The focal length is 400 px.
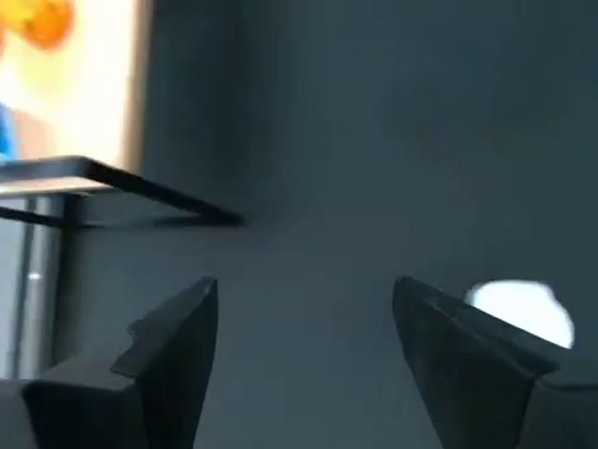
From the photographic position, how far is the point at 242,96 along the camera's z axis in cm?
38.0

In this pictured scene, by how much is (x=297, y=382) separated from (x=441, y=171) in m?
0.20

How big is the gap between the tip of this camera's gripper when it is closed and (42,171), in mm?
168

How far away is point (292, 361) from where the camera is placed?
0.33m

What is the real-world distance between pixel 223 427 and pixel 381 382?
140 millimetres

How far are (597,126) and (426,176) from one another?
114 mm

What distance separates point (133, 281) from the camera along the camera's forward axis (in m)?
0.38

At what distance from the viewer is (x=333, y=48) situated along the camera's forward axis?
0.36 m

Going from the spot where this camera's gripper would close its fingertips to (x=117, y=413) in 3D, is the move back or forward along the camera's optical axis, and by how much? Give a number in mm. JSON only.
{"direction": "back", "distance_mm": 59}

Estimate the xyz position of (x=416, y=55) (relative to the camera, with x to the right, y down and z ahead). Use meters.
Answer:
(0.095, -0.137, 0.337)

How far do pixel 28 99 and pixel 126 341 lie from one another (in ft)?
0.86

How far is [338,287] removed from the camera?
32.6 cm

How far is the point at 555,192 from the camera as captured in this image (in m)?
0.29

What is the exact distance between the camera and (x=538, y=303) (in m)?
0.21

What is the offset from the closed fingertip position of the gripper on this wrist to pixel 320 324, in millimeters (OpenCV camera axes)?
(16, 60, 216)

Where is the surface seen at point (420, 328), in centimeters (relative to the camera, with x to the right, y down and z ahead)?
(2.7, 2.3, 9.1)

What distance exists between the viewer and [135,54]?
0.23 meters

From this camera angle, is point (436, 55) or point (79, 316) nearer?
point (436, 55)

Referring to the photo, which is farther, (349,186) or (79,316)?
(79,316)

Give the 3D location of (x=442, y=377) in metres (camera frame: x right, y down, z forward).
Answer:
(0.029, 0.030, 0.082)

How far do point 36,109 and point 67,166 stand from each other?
9.4cm

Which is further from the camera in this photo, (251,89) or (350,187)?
(251,89)

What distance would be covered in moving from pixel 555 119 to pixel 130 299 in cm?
38.6

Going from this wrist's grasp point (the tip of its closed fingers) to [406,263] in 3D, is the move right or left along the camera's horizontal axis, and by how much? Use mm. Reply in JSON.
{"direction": "right", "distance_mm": 80}

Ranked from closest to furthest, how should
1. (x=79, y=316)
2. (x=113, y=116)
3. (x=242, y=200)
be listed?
(x=113, y=116) < (x=242, y=200) < (x=79, y=316)

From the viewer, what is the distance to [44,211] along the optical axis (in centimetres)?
39.9

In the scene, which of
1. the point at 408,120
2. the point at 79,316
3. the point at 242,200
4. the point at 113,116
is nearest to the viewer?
the point at 113,116
